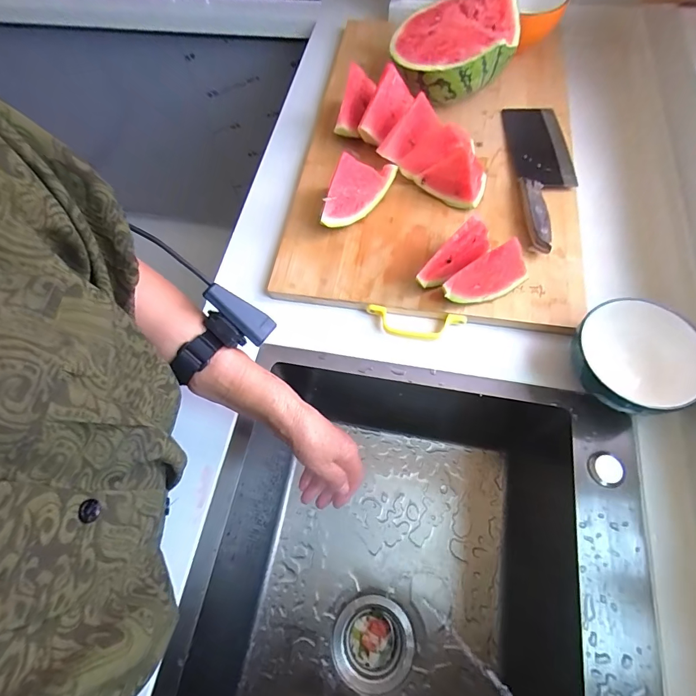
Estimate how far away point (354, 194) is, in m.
0.519
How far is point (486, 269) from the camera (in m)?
0.451
